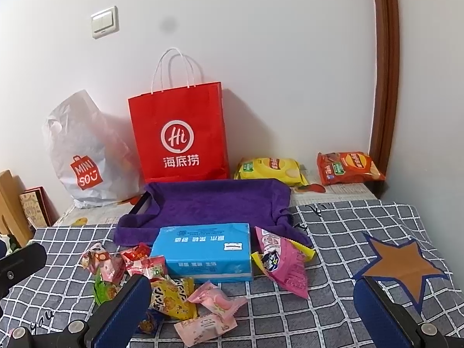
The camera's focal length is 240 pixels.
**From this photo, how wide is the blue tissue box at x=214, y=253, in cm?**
approximately 12.8 centimeters

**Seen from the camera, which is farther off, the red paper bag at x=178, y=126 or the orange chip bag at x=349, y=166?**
the orange chip bag

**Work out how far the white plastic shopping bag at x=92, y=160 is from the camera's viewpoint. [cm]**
approximately 50.3 centimeters

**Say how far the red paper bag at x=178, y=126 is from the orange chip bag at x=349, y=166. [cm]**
approximately 47.5 centimeters

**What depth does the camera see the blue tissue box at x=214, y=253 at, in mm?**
approximately 337 millimeters

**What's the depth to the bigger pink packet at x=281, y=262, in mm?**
approximately 321 millimeters

